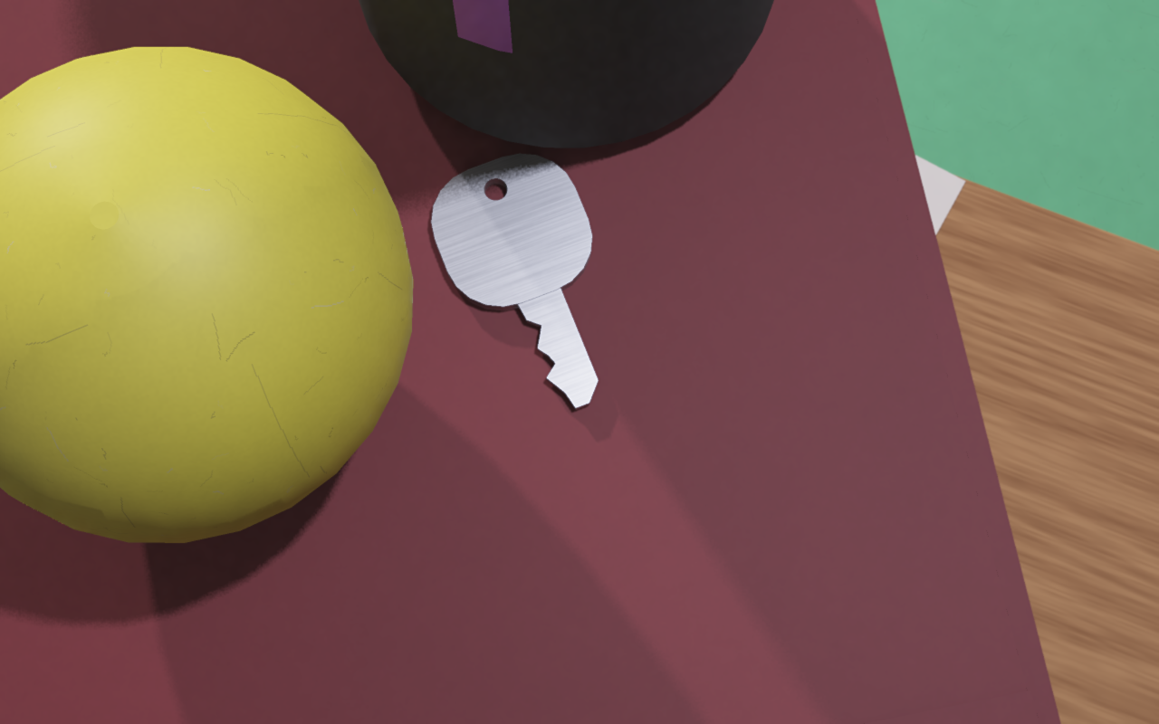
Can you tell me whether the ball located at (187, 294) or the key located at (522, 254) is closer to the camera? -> It looks like the ball is nearer.
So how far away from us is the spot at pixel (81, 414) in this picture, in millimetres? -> Maybe 240 millimetres.
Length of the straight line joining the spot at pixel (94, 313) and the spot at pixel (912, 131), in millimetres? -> It's about 1580 millimetres.
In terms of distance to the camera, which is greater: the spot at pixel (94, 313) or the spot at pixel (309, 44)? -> The spot at pixel (309, 44) is more distant.
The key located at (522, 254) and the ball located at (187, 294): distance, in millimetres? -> ~83 millimetres
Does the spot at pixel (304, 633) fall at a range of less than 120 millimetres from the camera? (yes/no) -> No
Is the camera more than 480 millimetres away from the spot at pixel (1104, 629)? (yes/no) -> Yes
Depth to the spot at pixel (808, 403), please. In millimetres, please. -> The depth is 306 millimetres.
